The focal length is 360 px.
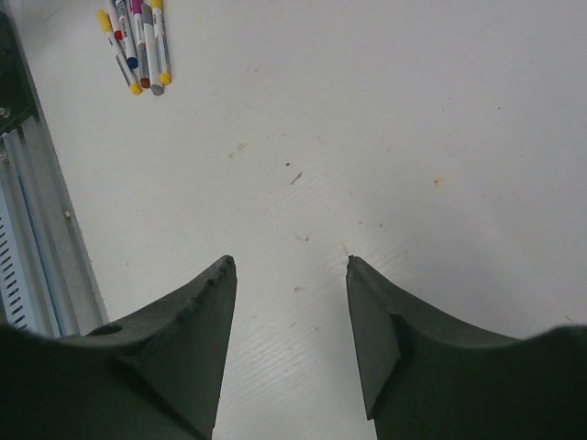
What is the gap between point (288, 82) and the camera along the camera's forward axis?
34.5cm

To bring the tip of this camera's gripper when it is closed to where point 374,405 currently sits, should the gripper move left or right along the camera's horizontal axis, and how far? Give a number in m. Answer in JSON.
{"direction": "right", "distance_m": 0.024}

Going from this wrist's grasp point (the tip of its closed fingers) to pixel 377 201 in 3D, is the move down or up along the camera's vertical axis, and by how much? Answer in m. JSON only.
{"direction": "up", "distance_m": 0.035}

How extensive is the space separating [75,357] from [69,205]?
425 millimetres

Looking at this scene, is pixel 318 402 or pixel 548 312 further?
pixel 318 402

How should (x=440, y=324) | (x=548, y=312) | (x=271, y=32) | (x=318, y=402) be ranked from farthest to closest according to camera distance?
(x=271, y=32)
(x=318, y=402)
(x=548, y=312)
(x=440, y=324)

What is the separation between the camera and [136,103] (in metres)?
0.399

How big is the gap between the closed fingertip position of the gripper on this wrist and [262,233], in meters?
0.174

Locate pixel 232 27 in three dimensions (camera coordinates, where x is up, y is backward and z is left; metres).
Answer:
(0.209, -0.380, 0.067)

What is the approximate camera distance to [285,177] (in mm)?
325

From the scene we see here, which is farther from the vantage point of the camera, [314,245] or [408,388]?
[314,245]

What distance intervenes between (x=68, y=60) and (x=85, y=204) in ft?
0.670

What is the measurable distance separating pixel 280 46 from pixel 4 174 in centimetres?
37.9

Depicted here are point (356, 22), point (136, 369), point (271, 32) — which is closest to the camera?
point (136, 369)

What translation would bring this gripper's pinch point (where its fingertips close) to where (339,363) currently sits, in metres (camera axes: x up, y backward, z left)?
(-0.093, -0.129, -0.037)

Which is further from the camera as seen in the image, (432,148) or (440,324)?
(432,148)

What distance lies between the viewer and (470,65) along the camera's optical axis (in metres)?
0.295

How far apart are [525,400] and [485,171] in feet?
0.887

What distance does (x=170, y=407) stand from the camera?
0.233 ft

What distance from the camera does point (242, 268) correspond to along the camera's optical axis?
1.049ft

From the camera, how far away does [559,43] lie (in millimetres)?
278

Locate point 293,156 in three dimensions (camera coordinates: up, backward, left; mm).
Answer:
(61, -327, 2)

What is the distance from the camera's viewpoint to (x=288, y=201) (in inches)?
12.59

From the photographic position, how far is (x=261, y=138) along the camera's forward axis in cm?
34.1

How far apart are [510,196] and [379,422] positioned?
0.761 ft

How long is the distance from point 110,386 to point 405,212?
0.263 metres

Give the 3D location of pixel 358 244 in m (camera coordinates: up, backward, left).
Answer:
(-0.018, -0.293, -0.052)
